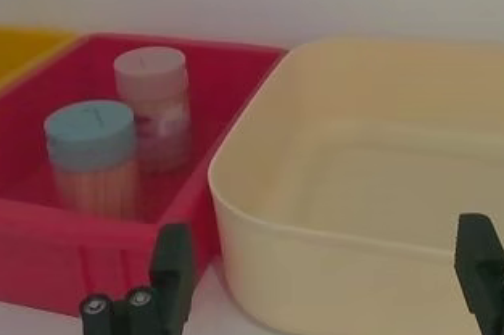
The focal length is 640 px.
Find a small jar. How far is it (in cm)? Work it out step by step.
Position in the image: (92, 136)
Edge pixels: (52, 162), (136, 158)
Size in the image = sqrt((136 - 52)**2 + (162 - 158)**2) = 84 px
Real size ~ 4.5 cm
Distance = focal length * real size / size in the image = 640 * 4.5 / 84 = 34.3 cm
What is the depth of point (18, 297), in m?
0.341
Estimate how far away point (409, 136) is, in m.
0.507
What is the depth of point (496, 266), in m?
0.153
